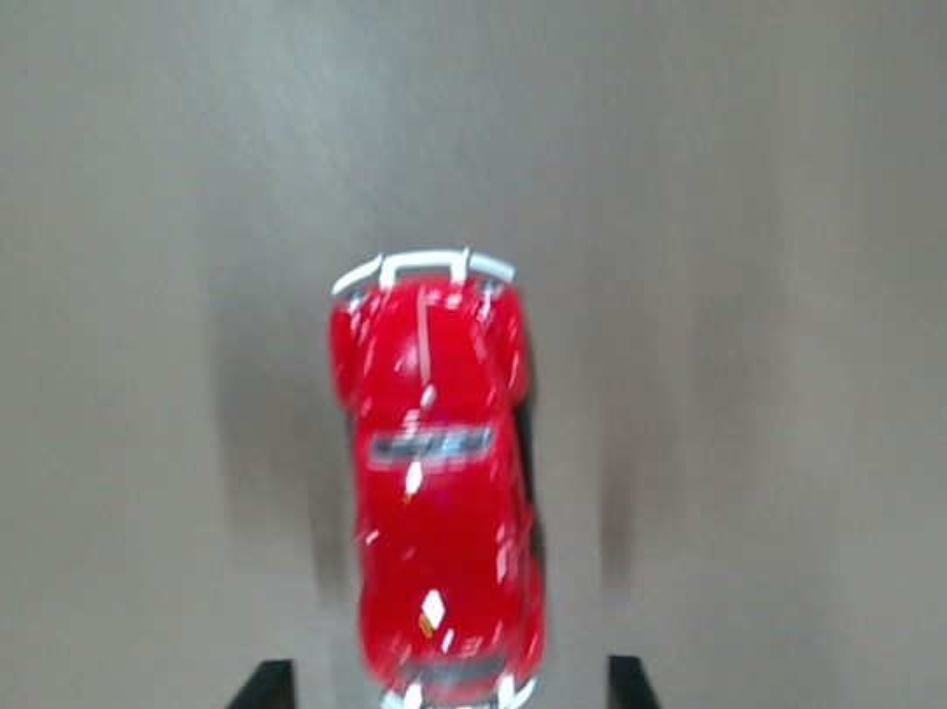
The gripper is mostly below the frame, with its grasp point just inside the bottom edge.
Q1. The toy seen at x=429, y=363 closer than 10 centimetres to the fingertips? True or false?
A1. true

